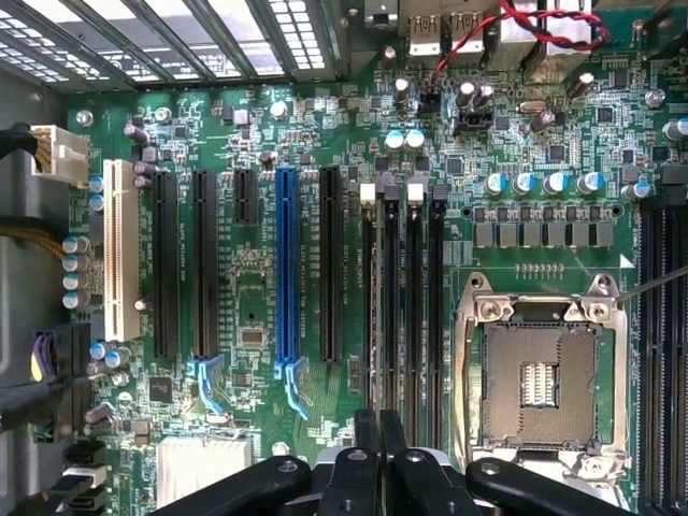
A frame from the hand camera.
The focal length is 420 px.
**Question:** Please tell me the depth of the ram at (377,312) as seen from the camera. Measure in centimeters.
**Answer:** 19.4 centimeters

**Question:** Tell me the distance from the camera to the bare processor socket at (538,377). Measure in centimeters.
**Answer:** 19.3 centimeters

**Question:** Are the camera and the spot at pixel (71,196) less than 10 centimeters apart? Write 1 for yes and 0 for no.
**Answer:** 0

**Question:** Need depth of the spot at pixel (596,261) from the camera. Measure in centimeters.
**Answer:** 19.1 centimeters

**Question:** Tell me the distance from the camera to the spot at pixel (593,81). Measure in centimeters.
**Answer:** 19.0 centimeters

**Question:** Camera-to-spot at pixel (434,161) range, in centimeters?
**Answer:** 19.8 centimeters

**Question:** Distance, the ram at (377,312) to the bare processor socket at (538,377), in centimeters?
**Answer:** 8.0 centimeters

